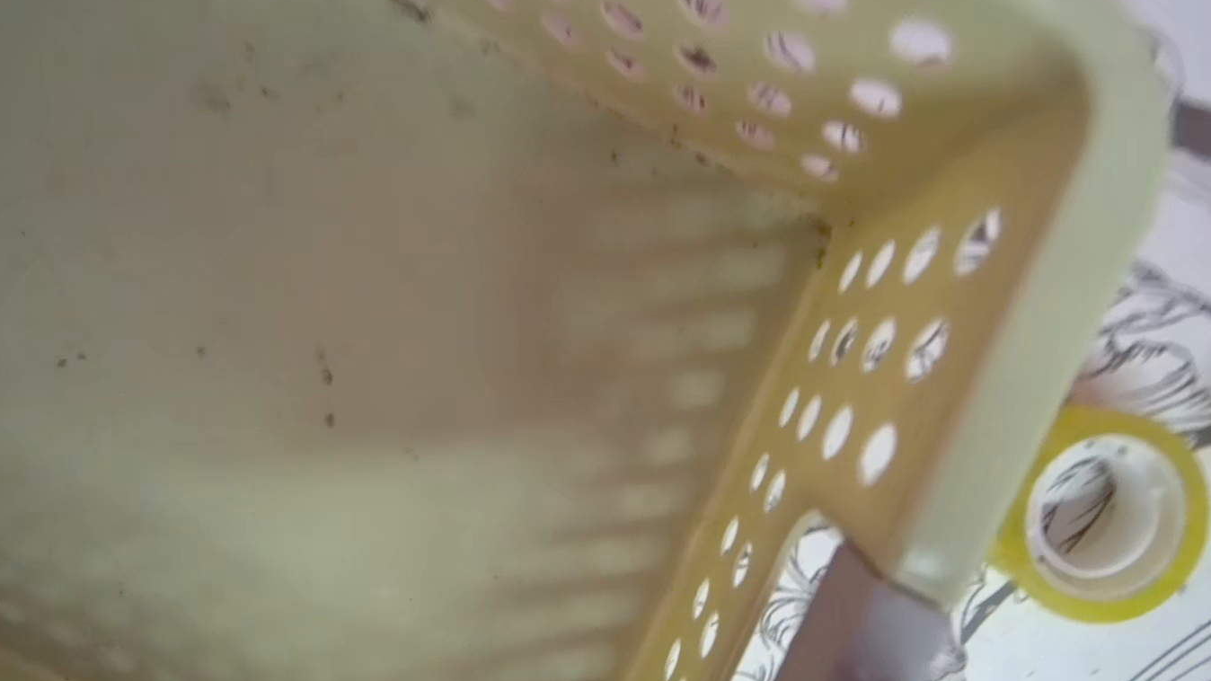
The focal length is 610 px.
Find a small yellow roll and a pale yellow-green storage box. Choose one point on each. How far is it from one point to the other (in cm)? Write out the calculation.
Small yellow roll: pixel (1102, 536), depth ≈ 14.7 cm
Pale yellow-green storage box: pixel (455, 252), depth ≈ 14.9 cm
Difference across the image ≈ 17.1 cm
Depth difference = 14.9 − 14.7 = 0.2 cm
Total distance = √(difference across the image² + depth difference²) = √(17.1² + 0.2²) = 17.1 cm
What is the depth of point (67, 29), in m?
0.146
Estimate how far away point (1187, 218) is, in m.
0.145
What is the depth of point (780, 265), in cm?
14.8
